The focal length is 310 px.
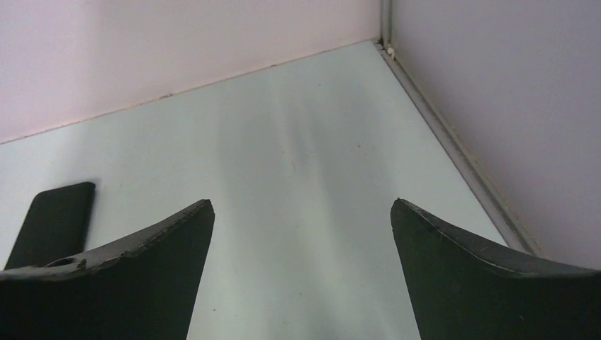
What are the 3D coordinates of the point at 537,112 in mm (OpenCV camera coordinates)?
(261, -66, 336)

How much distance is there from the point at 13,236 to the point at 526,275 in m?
0.750

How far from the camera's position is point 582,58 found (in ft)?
0.889

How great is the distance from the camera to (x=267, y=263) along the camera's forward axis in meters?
0.428

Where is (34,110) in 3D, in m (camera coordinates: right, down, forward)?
(-0.633, -0.143, 0.710)

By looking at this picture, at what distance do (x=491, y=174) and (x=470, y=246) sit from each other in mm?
423

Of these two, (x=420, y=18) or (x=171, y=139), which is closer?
(x=420, y=18)

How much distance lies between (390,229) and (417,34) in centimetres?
37.6

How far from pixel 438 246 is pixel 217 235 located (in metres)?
0.416

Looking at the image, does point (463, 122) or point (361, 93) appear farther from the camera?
point (361, 93)

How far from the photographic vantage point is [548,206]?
35.6 cm

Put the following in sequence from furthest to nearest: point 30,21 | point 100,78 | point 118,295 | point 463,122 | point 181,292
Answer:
point 100,78 → point 30,21 → point 463,122 → point 181,292 → point 118,295

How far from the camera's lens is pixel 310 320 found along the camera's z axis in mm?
374

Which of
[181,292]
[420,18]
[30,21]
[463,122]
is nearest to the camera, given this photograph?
[181,292]

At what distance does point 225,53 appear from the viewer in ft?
2.276

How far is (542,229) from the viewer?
0.372 meters

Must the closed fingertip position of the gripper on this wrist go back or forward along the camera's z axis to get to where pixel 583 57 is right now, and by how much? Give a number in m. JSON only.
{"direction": "forward", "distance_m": 0.120}

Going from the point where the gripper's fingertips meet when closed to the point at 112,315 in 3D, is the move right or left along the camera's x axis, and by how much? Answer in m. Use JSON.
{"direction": "left", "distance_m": 0.045}

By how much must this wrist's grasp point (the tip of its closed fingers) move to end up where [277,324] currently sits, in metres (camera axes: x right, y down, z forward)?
(-0.031, 0.174, 0.229)

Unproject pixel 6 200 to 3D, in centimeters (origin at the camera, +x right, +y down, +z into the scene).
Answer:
(-59.4, 5.8, 60.6)

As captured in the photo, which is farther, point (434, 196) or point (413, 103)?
point (413, 103)

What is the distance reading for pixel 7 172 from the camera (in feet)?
2.167

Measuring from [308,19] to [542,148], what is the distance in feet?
1.706

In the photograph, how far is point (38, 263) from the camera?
471 millimetres

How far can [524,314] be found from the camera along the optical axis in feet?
0.201

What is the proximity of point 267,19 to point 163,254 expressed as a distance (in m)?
0.660

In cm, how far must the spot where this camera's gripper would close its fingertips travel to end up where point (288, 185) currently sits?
35.3
